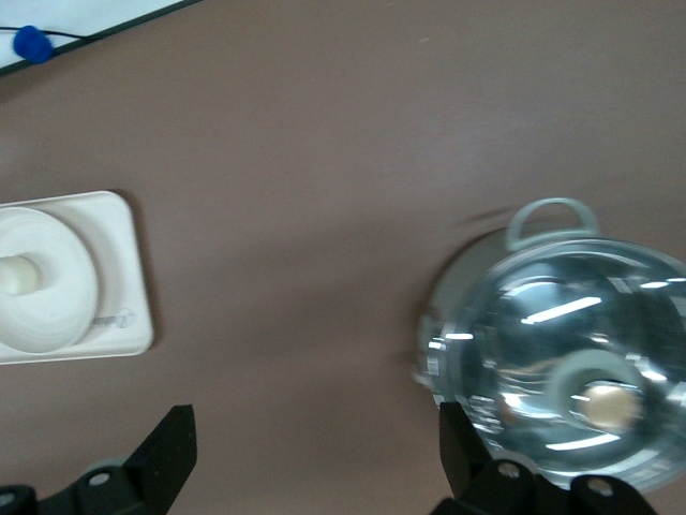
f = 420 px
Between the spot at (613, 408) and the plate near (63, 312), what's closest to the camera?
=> The spot at (613, 408)
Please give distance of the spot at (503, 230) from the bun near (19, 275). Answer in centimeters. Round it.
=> Around 60 cm
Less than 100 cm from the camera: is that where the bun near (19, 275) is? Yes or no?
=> Yes
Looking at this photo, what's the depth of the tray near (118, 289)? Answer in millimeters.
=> Around 548 mm
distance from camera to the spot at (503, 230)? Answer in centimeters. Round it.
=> Around 47 cm
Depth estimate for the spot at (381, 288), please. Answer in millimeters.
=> Around 505 mm
